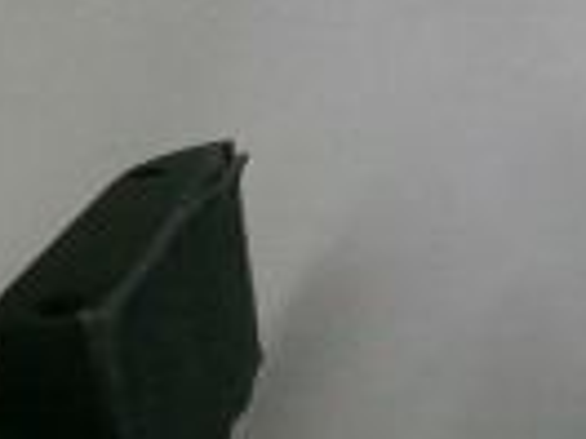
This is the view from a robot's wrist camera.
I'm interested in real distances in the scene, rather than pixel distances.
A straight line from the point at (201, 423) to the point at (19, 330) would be 0.023 meters long.
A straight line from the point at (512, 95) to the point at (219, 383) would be 0.060 meters long.
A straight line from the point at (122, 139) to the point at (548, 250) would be 0.058 meters long.
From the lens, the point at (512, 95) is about 0.132 meters away.
